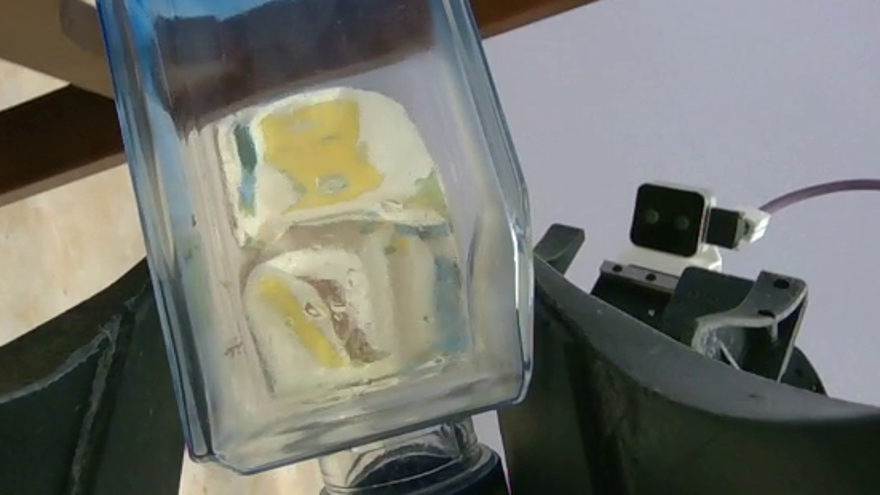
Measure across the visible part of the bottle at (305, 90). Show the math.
Real size ~ 5.5 cm
Edge pixels: (123, 129), (483, 54)
Size in the image = sqrt((483 - 123)**2 + (129 - 54)**2) = 368 px
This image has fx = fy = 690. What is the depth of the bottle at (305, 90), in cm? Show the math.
Depth = focal length * real size / size in the image = 690 * 5.5 / 368 = 10.3 cm
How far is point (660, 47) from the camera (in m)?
0.78
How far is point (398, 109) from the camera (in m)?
0.10
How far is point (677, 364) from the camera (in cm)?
7.9
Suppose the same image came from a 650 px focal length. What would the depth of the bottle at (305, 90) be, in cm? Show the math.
Depth = focal length * real size / size in the image = 650 * 5.5 / 368 = 9.7 cm
